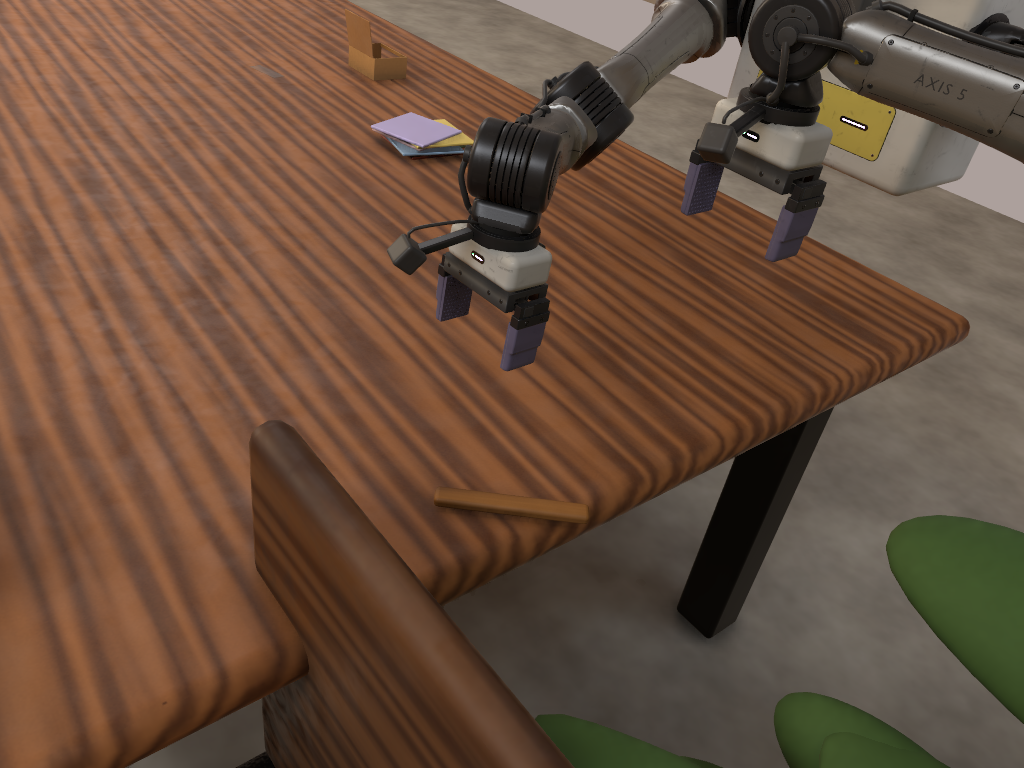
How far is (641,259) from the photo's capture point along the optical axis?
1.385 m

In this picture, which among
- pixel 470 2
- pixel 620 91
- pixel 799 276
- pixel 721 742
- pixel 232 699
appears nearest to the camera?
pixel 232 699

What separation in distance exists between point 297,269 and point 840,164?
758 mm

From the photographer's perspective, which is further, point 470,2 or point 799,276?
point 470,2

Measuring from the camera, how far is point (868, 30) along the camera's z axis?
64.5cm

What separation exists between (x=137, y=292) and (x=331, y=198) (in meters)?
0.416

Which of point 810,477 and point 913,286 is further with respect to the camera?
point 913,286

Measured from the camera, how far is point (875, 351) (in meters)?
1.243

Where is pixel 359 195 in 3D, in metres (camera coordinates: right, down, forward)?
(-0.262, -0.324, 1.431)

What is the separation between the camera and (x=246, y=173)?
143.8cm

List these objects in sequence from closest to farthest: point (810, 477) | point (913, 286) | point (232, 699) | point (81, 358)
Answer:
point (232, 699) < point (81, 358) < point (810, 477) < point (913, 286)

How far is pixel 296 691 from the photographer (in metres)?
0.753

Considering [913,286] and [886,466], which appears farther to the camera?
[913,286]

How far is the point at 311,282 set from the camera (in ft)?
3.842

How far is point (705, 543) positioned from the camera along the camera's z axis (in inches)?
66.06

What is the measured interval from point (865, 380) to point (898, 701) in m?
0.872

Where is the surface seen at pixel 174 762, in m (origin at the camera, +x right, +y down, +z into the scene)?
(-0.563, 0.631, 1.389)

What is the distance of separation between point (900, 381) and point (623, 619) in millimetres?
1519

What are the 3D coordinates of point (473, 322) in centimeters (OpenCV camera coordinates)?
(-5.3, -8.5, 114.6)

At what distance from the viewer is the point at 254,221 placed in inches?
51.05

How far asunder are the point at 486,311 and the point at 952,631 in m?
0.721

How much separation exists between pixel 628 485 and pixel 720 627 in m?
0.973

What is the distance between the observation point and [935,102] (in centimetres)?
64.2
